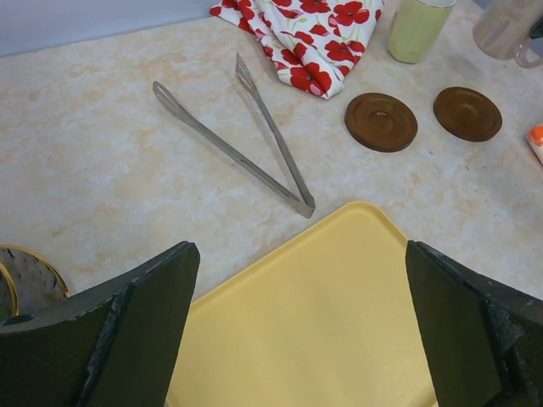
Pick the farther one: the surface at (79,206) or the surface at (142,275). surface at (79,206)
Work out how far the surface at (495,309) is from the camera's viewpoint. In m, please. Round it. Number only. 0.08
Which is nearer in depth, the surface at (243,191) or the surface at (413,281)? surface at (413,281)
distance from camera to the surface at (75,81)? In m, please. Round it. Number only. 0.54
